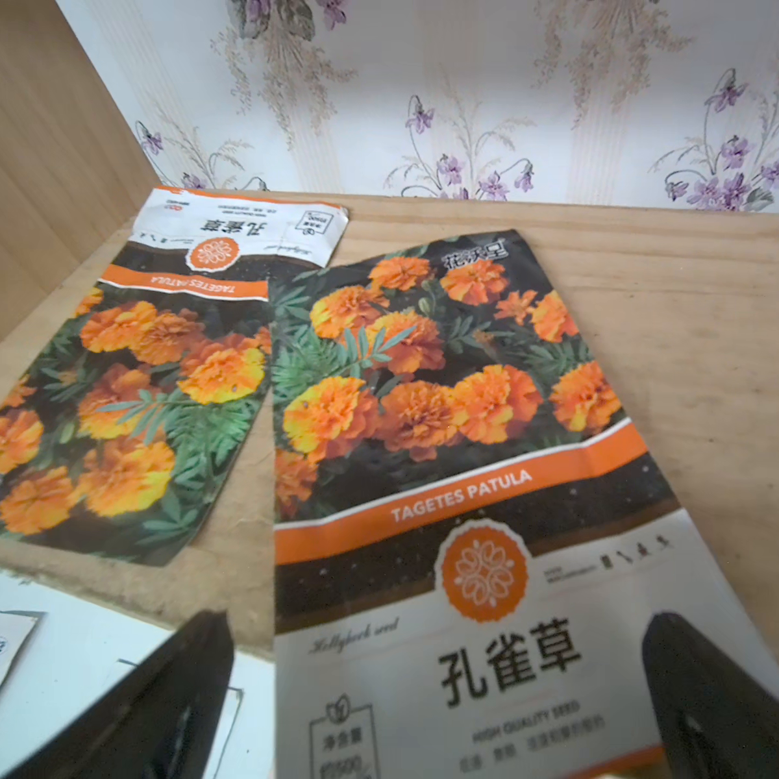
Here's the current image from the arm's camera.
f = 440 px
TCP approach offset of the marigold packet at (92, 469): 5.4 cm
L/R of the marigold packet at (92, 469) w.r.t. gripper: left
